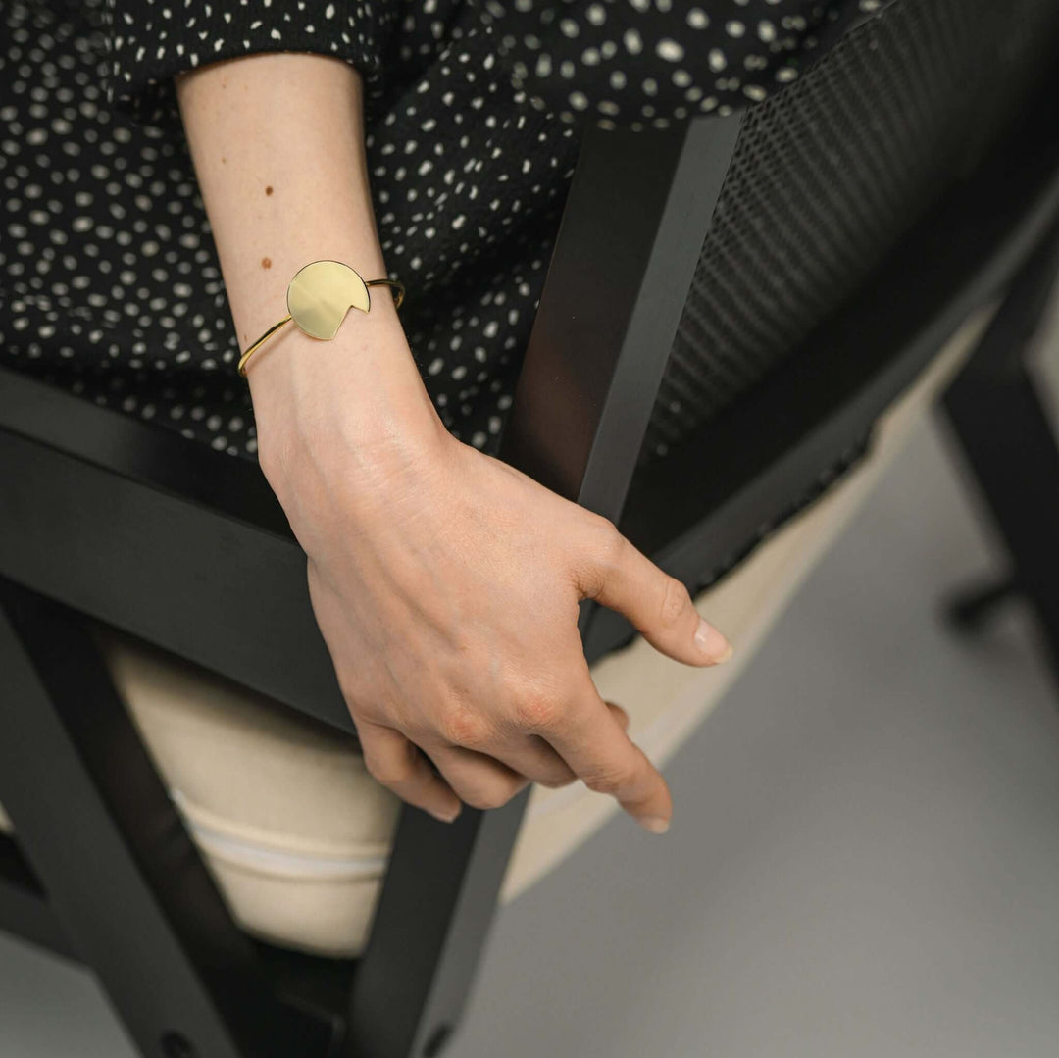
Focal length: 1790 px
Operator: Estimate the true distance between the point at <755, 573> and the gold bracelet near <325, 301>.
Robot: Approx. 0.322 m.
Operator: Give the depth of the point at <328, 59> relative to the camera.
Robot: Approx. 0.627 m.
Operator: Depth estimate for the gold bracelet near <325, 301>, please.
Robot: Approx. 0.598 m.
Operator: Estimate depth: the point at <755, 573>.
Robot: Approx. 0.850 m.
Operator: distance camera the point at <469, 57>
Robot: Approx. 0.634 m.
